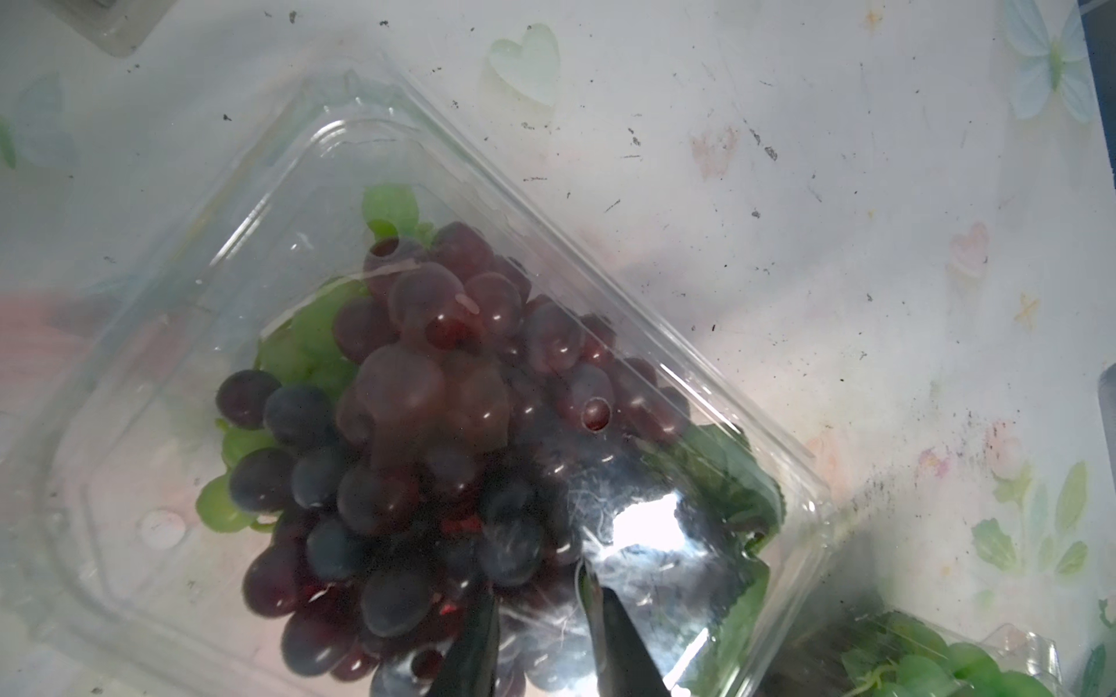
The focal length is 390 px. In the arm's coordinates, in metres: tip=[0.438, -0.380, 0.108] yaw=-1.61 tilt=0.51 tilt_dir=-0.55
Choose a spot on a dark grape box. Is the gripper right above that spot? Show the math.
Dark grape box: pixel (276, 499)
Going straight down, the gripper lands at: (536, 574)
Gap right in the image: about -0.070 m
Gap up in the image: about 0.016 m
Image right, in the arm's axes = (cos(yaw), sin(yaw)) = (cos(-1.61), sin(-1.61)) = (-0.039, -0.999)
Image up, in the arm's axes = (-sin(yaw), cos(yaw)) = (0.999, -0.039)
Move = gap right * image right + gap up * image up = -0.070 * (-0.039, -0.999) + 0.016 * (0.999, -0.039) = (0.019, 0.069) m
Target = tip + move = (0.438, -0.380) + (0.019, 0.069) = (0.457, -0.311) m
Length of the move = sqrt(0.019^2 + 0.069^2) = 0.072 m
Lined up (within 0.02 m)? 0.072 >= 0.02, so no
